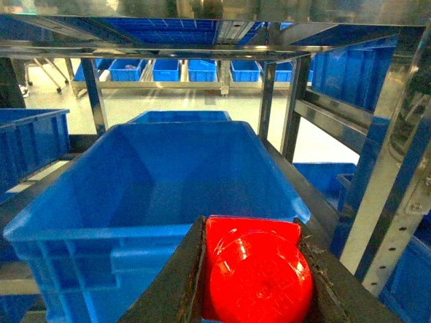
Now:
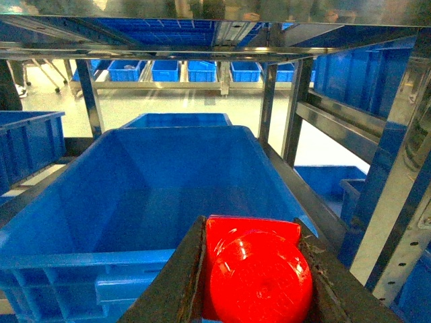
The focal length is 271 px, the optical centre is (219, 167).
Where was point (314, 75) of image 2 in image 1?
[312, 75]
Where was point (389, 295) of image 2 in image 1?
[381, 280]
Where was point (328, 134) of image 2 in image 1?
[325, 130]
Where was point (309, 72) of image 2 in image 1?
[307, 71]
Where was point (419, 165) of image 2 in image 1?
[404, 153]
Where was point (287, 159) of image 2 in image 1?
[286, 155]
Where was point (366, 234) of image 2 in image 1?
[356, 218]
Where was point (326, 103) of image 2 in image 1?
[323, 101]
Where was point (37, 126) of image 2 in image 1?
[43, 122]
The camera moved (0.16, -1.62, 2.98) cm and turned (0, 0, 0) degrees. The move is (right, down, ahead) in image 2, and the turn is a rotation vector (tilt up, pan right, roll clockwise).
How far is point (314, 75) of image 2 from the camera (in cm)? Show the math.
Match in image 1: (312, 75)
Lens distortion: small
With the camera's turn undone = (312, 75) rotated by (0, 0, 0) degrees = (312, 75)
Shift in x = 312 − 314 = -2 px, too small to triangulate
Depth ≈ 100.4 cm
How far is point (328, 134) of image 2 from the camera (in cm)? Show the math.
Match in image 1: (325, 130)
Lens distortion: small
With the camera's turn undone = (325, 130) rotated by (0, 0, 0) degrees = (325, 130)
Shift in y = 130 − 134 = -4 px, too small to triangulate
Depth ≈ 77.9 cm
